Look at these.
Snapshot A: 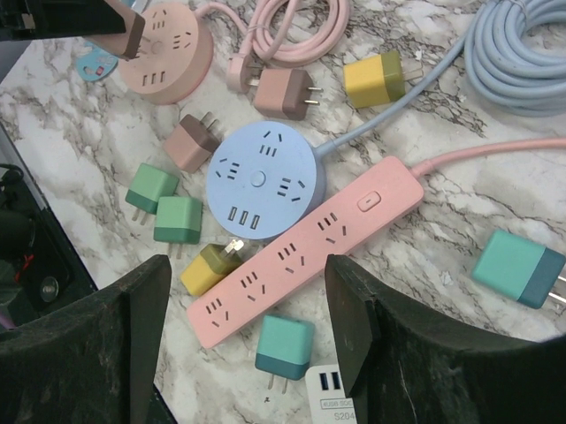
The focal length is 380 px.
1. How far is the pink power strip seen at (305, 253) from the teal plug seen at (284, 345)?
Around 78 millimeters.
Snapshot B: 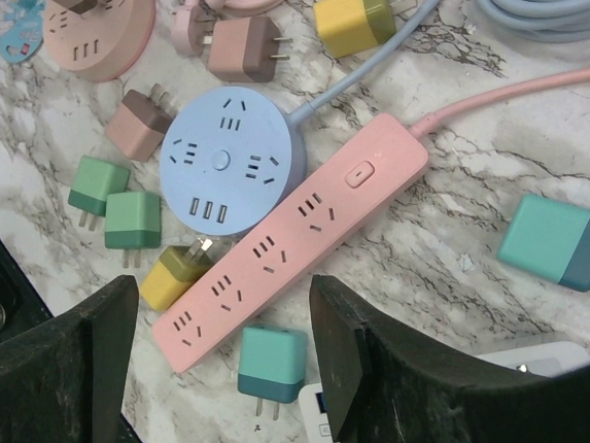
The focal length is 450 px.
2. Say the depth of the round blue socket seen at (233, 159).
Maybe 314 millimeters.
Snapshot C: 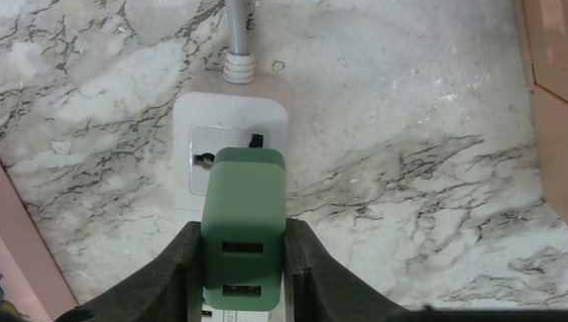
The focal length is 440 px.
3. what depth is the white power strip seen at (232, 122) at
I'd estimate 180 millimeters.
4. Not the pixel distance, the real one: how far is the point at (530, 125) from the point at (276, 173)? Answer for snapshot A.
My estimate is 201 millimeters.
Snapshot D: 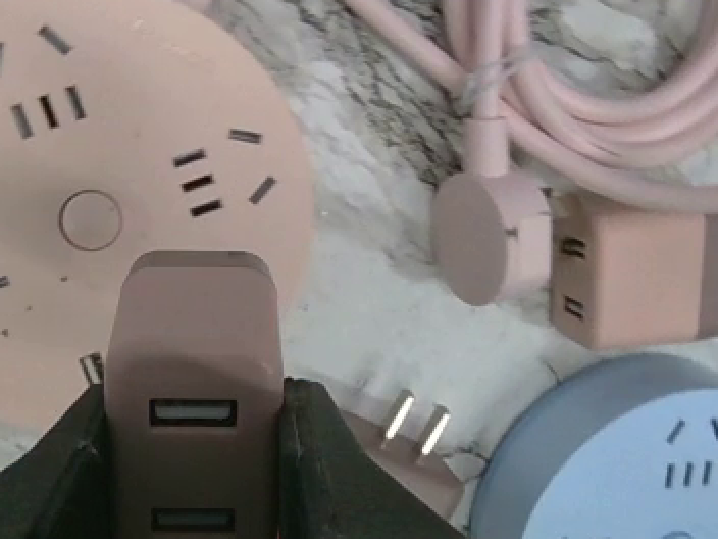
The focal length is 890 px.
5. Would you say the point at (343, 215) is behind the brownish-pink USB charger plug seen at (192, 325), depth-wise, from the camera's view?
Yep.
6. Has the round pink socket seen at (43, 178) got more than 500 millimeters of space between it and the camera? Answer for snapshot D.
Nope.
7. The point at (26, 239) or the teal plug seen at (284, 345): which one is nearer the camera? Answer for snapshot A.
The teal plug seen at (284, 345) is closer to the camera.
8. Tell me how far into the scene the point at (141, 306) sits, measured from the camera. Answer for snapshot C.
76 millimeters from the camera.
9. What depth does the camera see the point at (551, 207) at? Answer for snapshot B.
251 millimeters from the camera.
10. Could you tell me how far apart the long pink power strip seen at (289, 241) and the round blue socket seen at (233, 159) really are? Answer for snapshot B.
That's roughly 72 millimeters.
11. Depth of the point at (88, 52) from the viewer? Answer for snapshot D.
It's roughly 192 millimeters from the lens.
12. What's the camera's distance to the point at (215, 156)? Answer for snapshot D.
207 millimeters.
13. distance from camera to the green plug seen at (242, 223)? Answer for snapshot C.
Estimated at 129 millimeters.
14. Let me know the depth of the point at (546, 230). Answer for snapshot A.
Approximately 285 millimeters.
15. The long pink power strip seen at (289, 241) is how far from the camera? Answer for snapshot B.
Depth: 295 millimeters.
